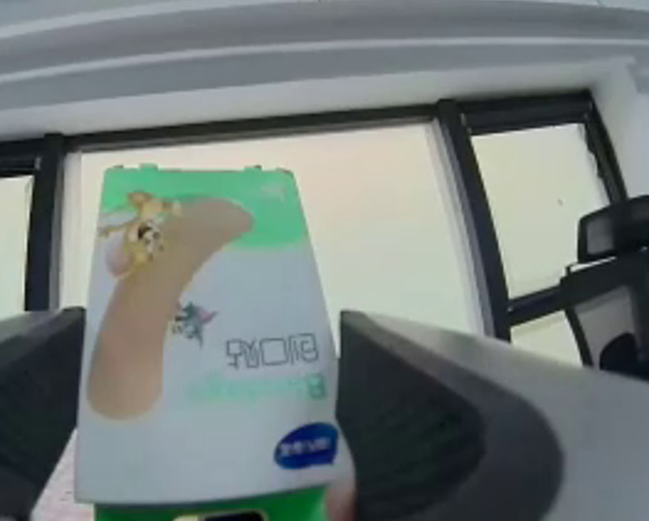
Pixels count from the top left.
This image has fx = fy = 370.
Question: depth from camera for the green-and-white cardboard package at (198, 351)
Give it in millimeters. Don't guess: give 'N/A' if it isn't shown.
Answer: 97 mm

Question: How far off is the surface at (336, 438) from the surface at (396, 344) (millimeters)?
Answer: 33 mm

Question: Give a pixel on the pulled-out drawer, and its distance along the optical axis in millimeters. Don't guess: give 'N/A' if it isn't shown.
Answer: N/A

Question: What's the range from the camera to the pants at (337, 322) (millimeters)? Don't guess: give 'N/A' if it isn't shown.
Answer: N/A

